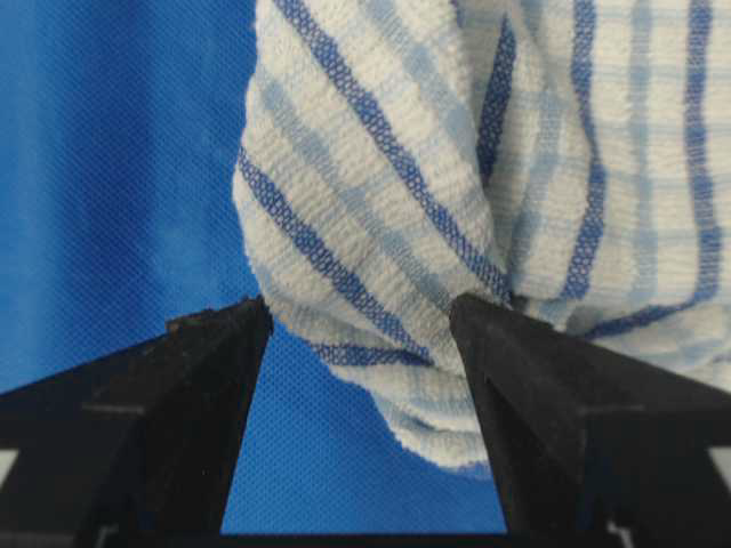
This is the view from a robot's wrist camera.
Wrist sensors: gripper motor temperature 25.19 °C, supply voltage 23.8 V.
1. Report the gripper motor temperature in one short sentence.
The gripper motor temperature is 25.19 °C.
2. What is the distance between the camera and the towel seen at <457, 150> (centimeters)?
I'd say 14.0 cm.
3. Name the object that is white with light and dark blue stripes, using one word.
Towel
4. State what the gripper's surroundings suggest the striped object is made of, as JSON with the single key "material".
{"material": "woven fabric"}
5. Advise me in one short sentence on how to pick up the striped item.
Pinch a raised fold of the fabric between the gripper fingers and lift it slowly.
